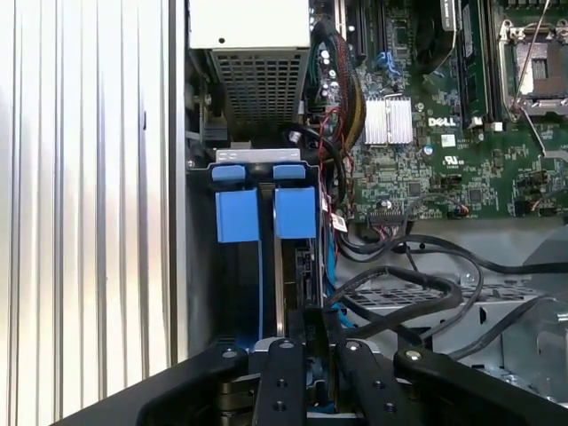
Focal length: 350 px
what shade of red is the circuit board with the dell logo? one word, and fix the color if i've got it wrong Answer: green
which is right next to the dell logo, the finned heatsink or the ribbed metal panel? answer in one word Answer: heatsink
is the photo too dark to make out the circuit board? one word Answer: no
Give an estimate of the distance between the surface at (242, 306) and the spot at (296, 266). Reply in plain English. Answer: The Euclidean distance from the surface at (242, 306) to the spot at (296, 266) measures 14.3 centimeters.
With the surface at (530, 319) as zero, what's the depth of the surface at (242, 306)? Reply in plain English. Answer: Relative to the camera, the surface at (242, 306) is deeper than the surface at (530, 319) by 9.9 centimeters.
